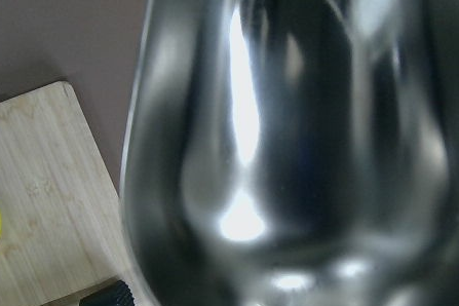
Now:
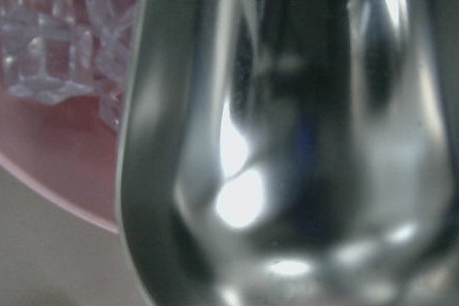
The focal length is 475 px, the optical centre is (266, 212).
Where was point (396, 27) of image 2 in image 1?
out of view
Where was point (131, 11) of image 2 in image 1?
out of view
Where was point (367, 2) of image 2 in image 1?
out of view
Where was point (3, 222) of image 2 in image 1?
out of view
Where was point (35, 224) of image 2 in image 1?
out of view
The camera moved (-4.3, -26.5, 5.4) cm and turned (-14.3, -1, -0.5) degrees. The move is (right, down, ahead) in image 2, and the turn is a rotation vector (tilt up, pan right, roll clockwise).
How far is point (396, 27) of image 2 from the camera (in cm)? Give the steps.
In image 1: out of view, so can't triangulate
Estimated depth ≈ 12.8 cm
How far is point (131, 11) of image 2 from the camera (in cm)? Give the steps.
In image 1: out of view, so can't triangulate
Estimated depth ≈ 15.6 cm
